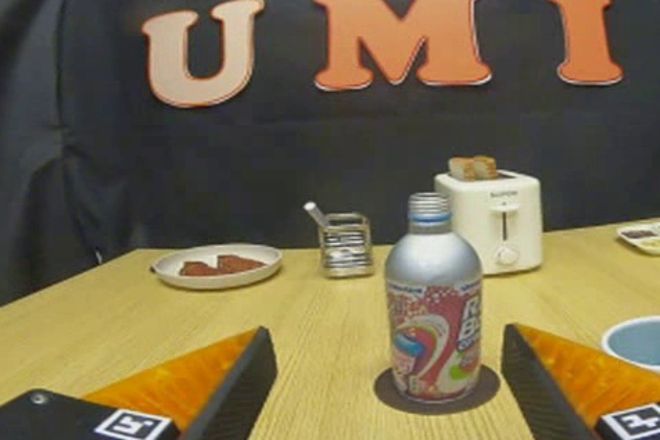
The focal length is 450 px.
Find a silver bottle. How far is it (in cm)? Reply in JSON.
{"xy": [431, 300], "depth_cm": 27.5}
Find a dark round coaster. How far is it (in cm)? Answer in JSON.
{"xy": [438, 407], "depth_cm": 28.2}
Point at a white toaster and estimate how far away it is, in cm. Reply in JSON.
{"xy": [490, 217], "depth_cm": 56.5}
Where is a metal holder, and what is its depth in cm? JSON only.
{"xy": [344, 242], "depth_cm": 63.2}
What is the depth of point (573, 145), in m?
0.849
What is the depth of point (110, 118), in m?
0.984
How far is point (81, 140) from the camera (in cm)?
96.1
